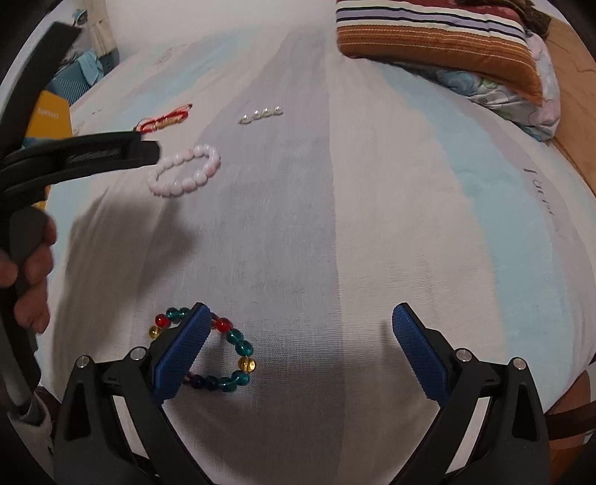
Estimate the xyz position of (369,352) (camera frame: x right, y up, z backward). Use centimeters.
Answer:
(3.9, -6.6, -12.3)

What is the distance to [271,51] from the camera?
51.2 cm

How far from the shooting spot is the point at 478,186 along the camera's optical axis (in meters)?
0.198

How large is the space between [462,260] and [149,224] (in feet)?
0.858

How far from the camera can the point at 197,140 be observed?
221mm

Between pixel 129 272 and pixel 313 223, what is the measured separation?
0.150m

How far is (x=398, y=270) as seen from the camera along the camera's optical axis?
15.1 centimetres

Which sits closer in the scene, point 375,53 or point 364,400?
point 364,400

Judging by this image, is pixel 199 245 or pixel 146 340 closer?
pixel 146 340

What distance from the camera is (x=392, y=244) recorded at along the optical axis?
0.161 meters

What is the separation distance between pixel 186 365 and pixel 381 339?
0.110m

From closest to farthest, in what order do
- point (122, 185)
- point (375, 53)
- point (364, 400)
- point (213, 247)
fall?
point (364, 400) → point (213, 247) → point (122, 185) → point (375, 53)

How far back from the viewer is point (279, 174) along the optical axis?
193 millimetres

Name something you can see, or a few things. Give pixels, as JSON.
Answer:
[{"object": "red bracelet", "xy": [163, 119]}, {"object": "pearl string", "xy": [260, 115]}, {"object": "pink bracelet", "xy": [184, 175]}, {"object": "multicoloured bead bracelet", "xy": [227, 354]}]

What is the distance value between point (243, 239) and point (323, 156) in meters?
0.111

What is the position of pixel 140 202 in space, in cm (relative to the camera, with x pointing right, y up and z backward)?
(-15.5, 3.9, -17.4)

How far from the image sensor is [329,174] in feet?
0.640

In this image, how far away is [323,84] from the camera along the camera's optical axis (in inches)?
13.21
